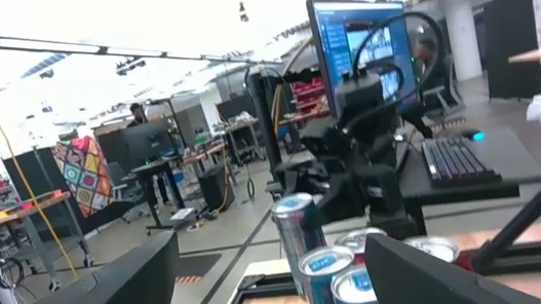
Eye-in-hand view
How much more forward travel do the fingers need to be level with the silver can located at (295, 212)? Give it in centimetres.
Answer:
Close to 25.8 cm.
Is the gripper more to the left than the silver can located at (295, 212) is? Return a boolean.
Answer:
True
